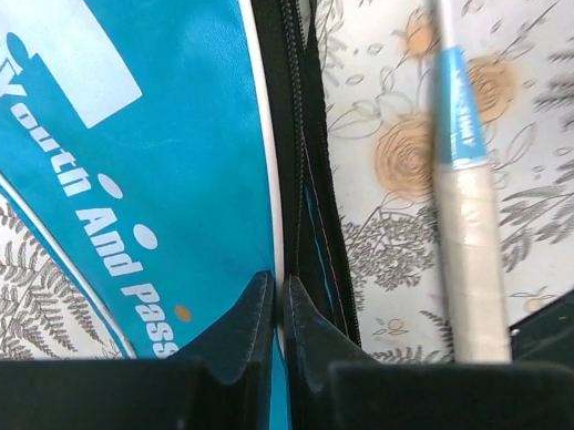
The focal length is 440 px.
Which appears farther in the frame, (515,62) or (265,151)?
(515,62)

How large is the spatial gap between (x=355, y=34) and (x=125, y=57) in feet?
0.33

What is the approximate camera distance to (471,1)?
0.19 metres

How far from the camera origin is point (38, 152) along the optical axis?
180 mm

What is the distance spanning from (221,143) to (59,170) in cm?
8.1

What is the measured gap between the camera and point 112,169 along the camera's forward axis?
6.42 inches

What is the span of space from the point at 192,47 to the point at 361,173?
0.11 m

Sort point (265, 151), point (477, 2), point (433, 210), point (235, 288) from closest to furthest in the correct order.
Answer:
point (265, 151), point (235, 288), point (477, 2), point (433, 210)

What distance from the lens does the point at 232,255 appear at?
0.16 m

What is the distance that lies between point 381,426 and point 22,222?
24.7 cm

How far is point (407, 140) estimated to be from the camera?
0.21 meters

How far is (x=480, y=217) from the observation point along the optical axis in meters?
0.20

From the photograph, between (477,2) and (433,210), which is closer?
(477,2)

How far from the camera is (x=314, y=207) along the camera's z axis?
0.20 m

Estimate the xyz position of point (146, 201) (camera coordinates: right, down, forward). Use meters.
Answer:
(-0.052, -0.005, 0.162)

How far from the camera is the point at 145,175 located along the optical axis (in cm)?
15.7

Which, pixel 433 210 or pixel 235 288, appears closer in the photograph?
pixel 235 288

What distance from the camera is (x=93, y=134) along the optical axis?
0.533ft

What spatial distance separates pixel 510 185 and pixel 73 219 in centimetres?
20.2

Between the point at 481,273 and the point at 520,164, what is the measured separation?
0.06 meters

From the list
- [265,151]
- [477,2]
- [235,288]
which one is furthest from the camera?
[477,2]

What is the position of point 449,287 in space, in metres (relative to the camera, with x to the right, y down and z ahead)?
(0.082, 0.037, 0.218)

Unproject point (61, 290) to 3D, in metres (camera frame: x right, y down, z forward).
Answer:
(-0.126, 0.043, 0.239)
